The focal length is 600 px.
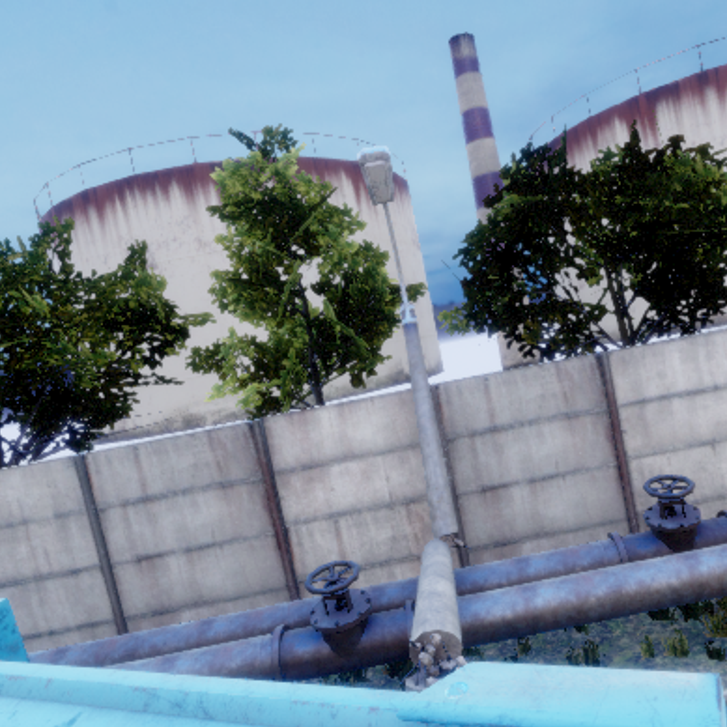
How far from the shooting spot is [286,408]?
51.6 feet

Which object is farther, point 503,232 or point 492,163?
point 492,163

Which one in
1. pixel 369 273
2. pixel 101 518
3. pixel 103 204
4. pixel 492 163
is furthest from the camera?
pixel 103 204

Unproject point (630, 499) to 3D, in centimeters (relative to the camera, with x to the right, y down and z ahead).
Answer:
(449, 229, 942)

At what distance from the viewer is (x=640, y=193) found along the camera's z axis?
42.0ft

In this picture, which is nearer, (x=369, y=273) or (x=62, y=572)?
(x=62, y=572)

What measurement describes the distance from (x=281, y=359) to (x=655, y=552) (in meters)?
11.3

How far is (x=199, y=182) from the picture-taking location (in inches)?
2940

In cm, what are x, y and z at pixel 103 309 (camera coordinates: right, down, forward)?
(-554, -117, 1412)

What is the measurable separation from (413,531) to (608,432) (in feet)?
12.0

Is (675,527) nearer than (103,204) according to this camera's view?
Yes

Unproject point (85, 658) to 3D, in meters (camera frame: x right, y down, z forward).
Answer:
(-3.61, 3.93, 8.51)

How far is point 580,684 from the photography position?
2394mm

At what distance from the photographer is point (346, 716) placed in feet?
9.08

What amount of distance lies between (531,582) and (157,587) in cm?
629

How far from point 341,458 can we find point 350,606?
3.22m

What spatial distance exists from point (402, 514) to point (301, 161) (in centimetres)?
7356

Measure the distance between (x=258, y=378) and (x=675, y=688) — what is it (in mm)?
14420

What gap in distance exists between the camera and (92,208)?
78201mm

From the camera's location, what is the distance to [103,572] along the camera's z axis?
414 inches

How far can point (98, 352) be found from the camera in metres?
14.6

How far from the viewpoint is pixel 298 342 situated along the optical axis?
17.3m

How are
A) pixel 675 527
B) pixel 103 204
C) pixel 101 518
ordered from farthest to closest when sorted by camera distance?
1. pixel 103 204
2. pixel 101 518
3. pixel 675 527
